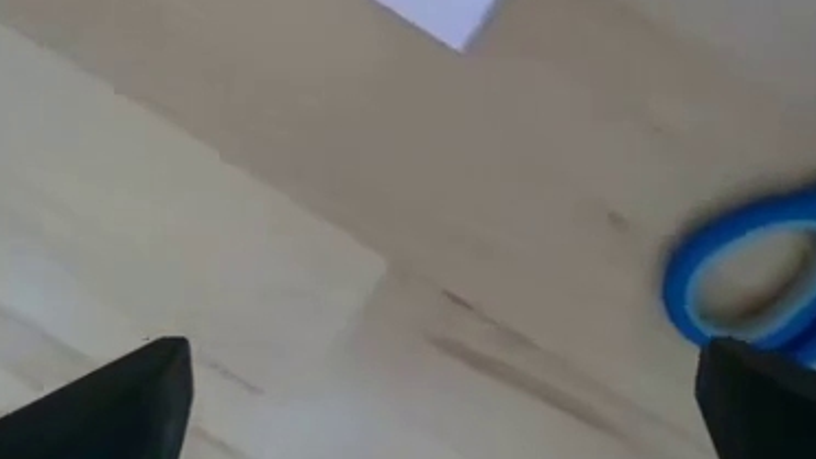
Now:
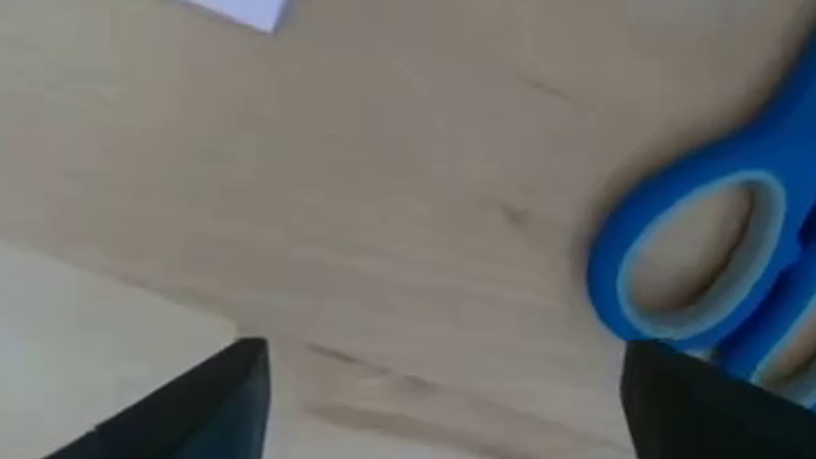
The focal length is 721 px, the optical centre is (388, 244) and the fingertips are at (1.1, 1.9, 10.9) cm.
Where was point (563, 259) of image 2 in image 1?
[650, 263]
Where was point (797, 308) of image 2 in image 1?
out of view
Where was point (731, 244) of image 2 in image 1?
[789, 278]
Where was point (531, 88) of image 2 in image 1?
[649, 128]
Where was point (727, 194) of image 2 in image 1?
[794, 236]
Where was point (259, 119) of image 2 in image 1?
[438, 116]
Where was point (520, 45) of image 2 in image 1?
[647, 94]
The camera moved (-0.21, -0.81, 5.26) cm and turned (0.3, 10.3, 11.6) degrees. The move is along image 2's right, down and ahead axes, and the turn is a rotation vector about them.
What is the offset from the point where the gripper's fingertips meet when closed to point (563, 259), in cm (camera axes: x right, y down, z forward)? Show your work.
Same point in image 1: (650, 263)
Lens distortion: small
Corrected for the turn = (650, 263) rotated by (-0.3, -10.3, -11.6) degrees = (511, 228)
Parallax in x = 511 - 563 = -52 px
Pixels from centre = 511 - 388 = 123 px
Depth = (focal length * move right - pixels from centre * move ahead) / parallax = (721 * (-0.21) - 123 * 5.26) / (-52) = (-151.41 - 646.98) / (-52) = -798.39 / (-52) = 15.4 cm
Right of the camera = (x - centre x) * depth / focal length = (563 - 388) * 15.4 / 721 = 3.7 cm
Down from the camera = (y - centre y) * depth / focal length = (259 - 244) * 15.4 / 721 = 0.3 cm
From the fingertips = (right, down, depth) - fingertips = (3.7, 0.3, 15.4) - (1.1, 1.9, 10.9) = (2.6, -1.6, 4.5) cm
Between the fingers? no
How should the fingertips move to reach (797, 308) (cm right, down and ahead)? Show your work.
Same point in image 1: out of view, so can't triangulate
Depth ≈ 15.1 cm
Right of the camera = (x - centre x) * depth / focal length = (797 - 388) * 15.1 / 721 = 8.6 cm
Down from the camera = (y - centre y) * depth / focal length = (308 - 244) * 15.1 / 721 = 1.3 cm
From the fingertips = (right, down, depth) - fingertips = (8.6, 1.3, 15.1) - (1.1, 1.9, 10.9) = (7.5, -0.6, 4.2) cm
Between the fingers? no
